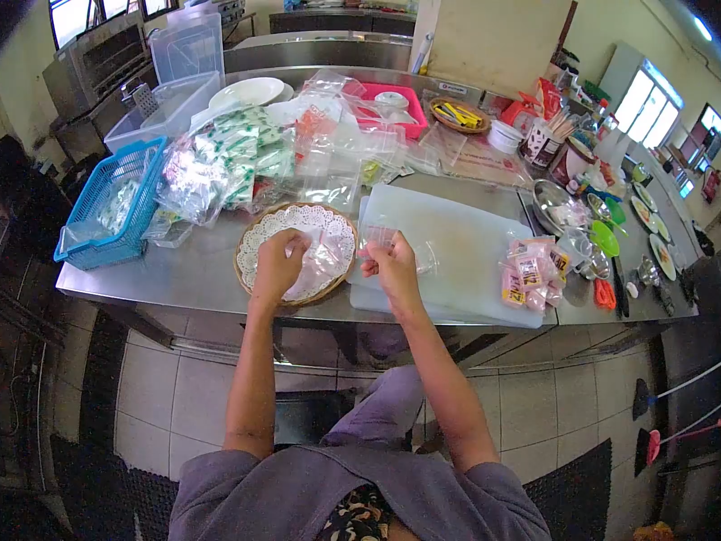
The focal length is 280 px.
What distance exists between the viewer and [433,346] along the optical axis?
336mm

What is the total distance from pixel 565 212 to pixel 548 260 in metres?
0.28

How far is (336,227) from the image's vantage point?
47.7 cm

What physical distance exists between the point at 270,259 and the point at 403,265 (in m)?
0.17

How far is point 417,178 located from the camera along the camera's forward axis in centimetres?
59.3

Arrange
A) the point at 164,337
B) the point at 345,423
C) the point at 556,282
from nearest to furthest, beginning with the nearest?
1. the point at 556,282
2. the point at 345,423
3. the point at 164,337

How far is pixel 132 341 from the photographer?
1.14m

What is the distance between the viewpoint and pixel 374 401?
578 millimetres

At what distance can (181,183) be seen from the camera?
471 millimetres

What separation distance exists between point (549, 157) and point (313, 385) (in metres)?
1.22

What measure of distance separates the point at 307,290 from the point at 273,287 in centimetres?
7.3

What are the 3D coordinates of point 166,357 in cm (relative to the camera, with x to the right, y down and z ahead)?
(-99.3, 43.5, 112.2)

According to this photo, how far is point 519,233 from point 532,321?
17.9 cm

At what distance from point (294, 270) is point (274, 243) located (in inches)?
1.84

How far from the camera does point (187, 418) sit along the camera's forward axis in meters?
1.00

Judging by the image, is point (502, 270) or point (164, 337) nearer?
point (502, 270)

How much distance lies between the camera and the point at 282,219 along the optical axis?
492mm

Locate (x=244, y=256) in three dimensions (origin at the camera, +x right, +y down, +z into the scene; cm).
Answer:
(-19.5, -2.4, 44.0)

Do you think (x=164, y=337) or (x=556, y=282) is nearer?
(x=556, y=282)

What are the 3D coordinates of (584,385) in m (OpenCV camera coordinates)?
(1.329, 0.668, 1.140)

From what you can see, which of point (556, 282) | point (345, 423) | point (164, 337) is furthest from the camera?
point (164, 337)

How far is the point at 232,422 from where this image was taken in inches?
11.62

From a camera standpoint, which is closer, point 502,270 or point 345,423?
point 502,270
